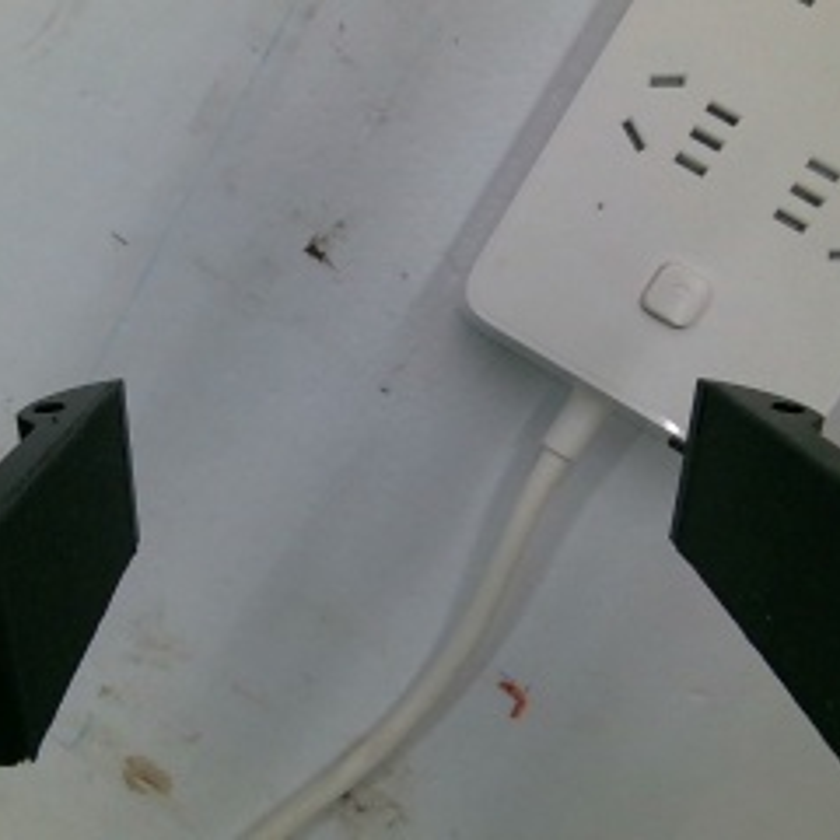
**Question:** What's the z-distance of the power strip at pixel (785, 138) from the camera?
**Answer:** 16.7 cm.

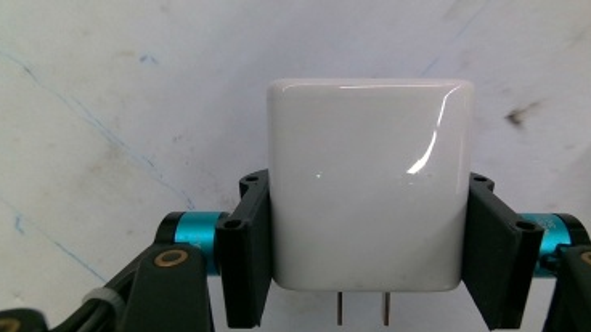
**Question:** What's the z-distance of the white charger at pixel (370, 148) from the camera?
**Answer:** 8.3 cm.

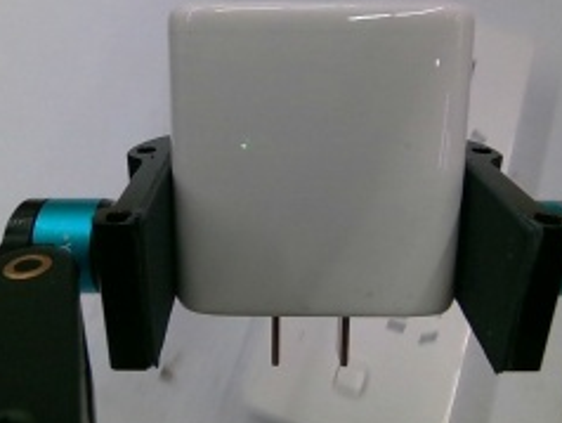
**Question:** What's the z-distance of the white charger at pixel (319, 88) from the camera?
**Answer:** 8.2 cm.

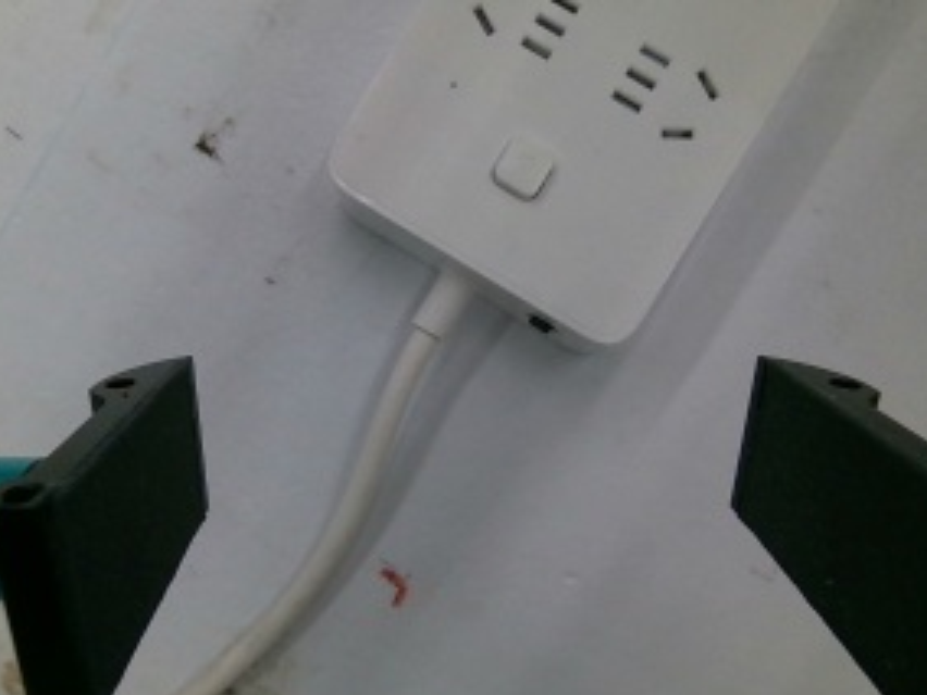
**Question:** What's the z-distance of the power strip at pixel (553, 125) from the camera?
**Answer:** 16.9 cm.

